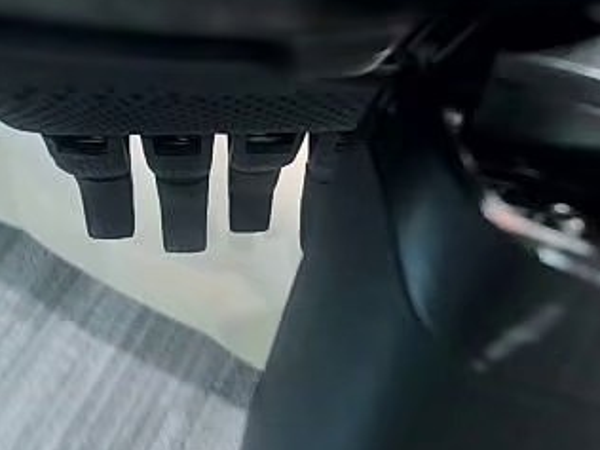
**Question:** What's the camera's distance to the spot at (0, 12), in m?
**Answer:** 0.06

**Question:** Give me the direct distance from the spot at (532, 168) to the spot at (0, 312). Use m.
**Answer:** 0.63

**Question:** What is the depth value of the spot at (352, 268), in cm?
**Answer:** 7

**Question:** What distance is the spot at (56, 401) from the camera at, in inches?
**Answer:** 23

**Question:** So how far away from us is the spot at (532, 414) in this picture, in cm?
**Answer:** 7

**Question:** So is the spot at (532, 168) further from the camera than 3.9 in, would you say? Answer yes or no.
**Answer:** no

